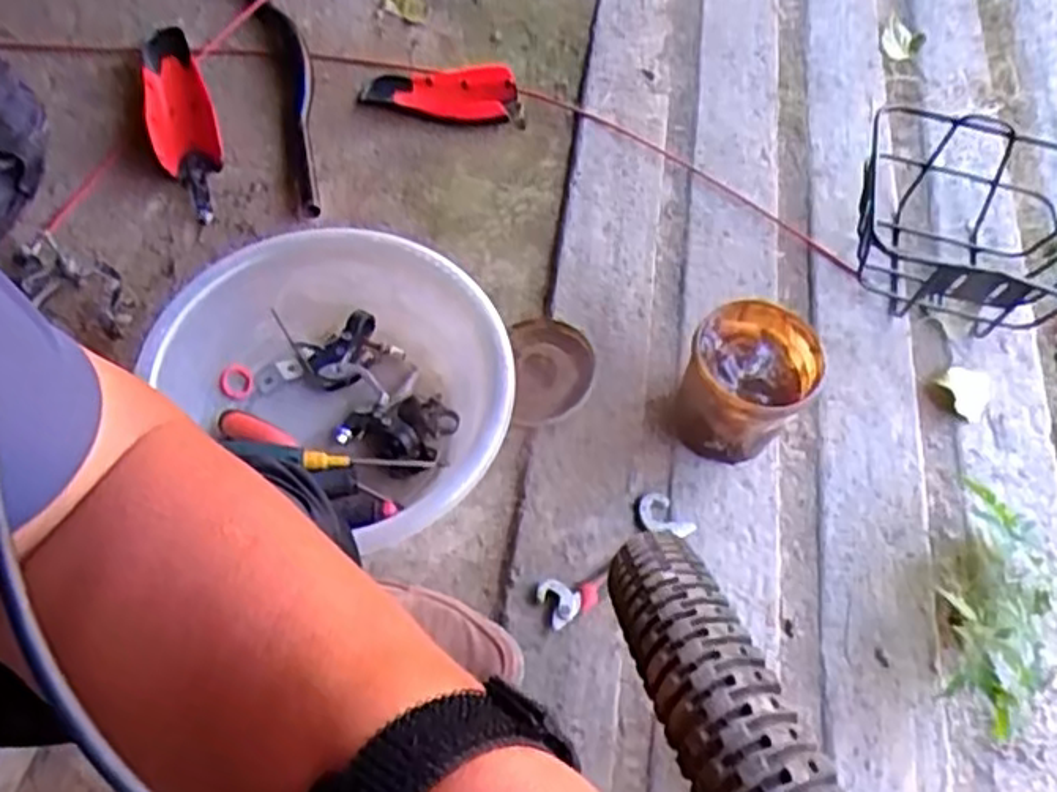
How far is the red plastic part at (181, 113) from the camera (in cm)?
120.7
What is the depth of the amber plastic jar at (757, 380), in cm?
95.5
